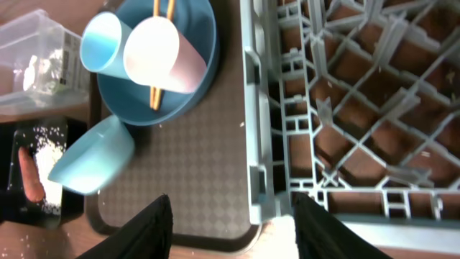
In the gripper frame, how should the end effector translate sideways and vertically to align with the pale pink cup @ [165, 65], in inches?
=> Left 2.7in; up 1.1in.
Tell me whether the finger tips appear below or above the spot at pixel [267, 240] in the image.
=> Above.
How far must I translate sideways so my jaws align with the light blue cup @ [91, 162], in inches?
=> Left 6.8in.
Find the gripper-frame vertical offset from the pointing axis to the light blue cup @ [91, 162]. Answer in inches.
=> Down 3.5in.
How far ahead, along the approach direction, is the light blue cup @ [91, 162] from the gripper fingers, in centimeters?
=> 17.4cm.
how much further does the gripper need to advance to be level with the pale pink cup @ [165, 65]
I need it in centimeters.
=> 18.2cm.
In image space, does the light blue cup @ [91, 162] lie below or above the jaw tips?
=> Above.
